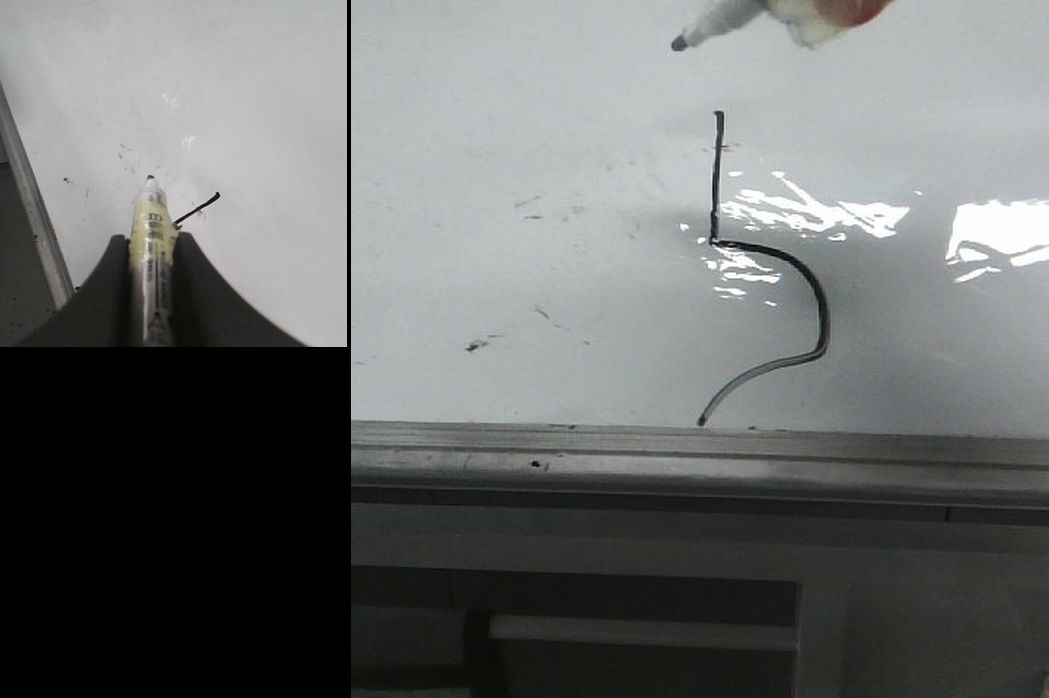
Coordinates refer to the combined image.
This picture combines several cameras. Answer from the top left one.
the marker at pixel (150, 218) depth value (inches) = 4.4
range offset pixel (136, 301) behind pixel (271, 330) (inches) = 0.9
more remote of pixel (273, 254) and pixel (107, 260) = pixel (273, 254)
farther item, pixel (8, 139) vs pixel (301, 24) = pixel (8, 139)
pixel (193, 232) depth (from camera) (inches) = 9.7
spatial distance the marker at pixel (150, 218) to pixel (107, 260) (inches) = 0.9
